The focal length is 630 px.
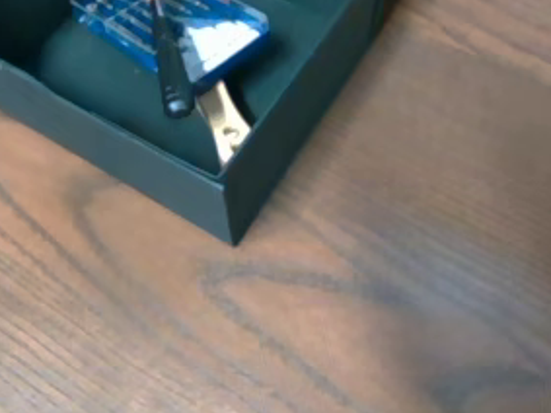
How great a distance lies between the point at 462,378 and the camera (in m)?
0.339

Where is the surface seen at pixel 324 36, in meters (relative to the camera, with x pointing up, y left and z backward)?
(0.091, -0.026, -0.332)

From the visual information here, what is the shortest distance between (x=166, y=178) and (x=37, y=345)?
0.379 ft

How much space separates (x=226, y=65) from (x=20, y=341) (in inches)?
7.72

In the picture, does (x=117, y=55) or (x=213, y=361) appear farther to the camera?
(x=117, y=55)

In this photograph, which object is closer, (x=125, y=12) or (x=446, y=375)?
(x=446, y=375)

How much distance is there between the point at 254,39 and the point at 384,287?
167 mm

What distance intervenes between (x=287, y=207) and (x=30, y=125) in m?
0.170

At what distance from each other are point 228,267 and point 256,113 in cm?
10.2

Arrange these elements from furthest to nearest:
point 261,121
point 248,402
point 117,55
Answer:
point 117,55
point 248,402
point 261,121

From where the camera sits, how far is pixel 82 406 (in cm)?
33.1

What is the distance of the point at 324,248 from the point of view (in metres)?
0.369

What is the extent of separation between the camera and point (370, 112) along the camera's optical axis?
0.409 m

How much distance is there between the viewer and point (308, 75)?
0.338 m

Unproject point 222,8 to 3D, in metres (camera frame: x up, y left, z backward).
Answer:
(0.128, 0.034, -0.399)

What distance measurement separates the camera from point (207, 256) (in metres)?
0.366

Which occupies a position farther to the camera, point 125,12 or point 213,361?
point 125,12

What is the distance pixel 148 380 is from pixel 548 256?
0.763ft

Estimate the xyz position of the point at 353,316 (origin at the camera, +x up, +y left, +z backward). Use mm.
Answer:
(-59, -42, -352)

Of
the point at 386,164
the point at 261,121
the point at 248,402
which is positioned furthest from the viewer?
the point at 386,164

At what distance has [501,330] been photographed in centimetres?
35.0

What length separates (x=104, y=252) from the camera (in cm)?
36.6

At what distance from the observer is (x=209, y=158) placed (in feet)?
1.276
